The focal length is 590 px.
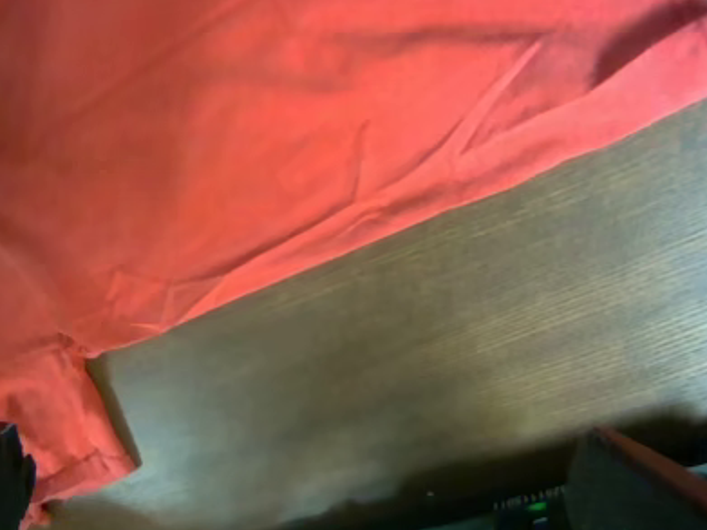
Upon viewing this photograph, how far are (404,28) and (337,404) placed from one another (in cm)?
21.6

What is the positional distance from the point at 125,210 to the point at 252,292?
0.094m

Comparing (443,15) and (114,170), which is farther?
(114,170)

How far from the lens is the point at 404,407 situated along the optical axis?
0.350 meters

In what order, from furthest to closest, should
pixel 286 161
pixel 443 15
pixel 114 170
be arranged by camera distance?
1. pixel 114 170
2. pixel 286 161
3. pixel 443 15

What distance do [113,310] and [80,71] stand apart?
150 millimetres

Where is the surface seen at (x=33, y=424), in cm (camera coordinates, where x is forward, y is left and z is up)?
(40.8, 23.2, -11.5)

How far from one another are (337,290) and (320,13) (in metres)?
0.150

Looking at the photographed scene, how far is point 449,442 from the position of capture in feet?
1.148

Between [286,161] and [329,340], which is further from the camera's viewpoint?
[329,340]

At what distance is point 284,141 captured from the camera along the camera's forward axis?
31.9 centimetres

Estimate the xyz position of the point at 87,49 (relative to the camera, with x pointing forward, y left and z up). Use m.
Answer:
(0.328, 0.157, 0.127)

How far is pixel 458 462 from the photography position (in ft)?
1.155

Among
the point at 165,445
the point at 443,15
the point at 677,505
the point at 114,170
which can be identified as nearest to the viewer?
the point at 677,505

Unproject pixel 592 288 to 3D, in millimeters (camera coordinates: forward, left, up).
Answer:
(311, -120, -12)

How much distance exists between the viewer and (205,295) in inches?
13.90

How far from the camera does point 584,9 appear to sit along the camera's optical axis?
0.274m

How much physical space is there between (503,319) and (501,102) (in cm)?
11.4

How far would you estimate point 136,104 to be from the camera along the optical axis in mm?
331

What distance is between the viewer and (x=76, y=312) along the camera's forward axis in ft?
1.237

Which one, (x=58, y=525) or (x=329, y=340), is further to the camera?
(x=58, y=525)

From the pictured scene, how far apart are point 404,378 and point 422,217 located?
0.096m

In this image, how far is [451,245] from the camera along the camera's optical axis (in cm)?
32.0
